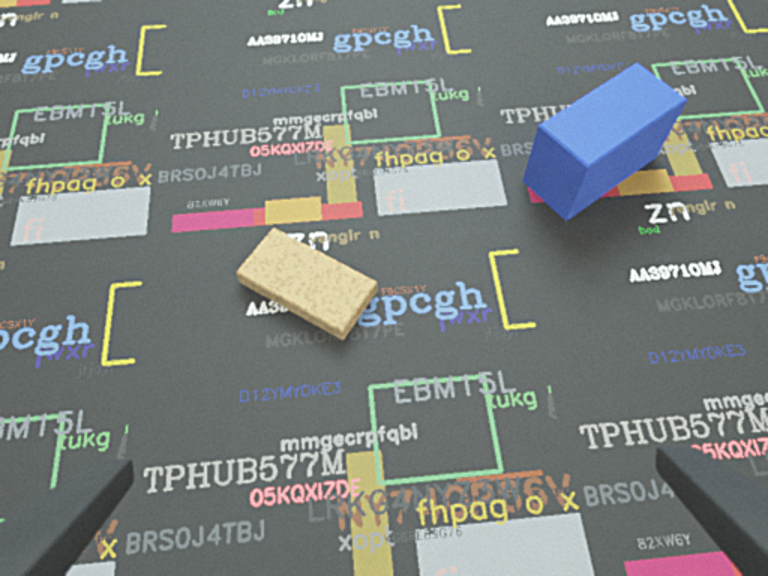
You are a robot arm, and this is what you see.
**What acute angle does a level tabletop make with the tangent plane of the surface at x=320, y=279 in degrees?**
0°

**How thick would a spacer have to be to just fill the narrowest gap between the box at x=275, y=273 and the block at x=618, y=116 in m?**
0.104m

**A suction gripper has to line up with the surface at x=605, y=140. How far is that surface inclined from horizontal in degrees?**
0°

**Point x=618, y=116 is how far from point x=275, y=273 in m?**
0.184m

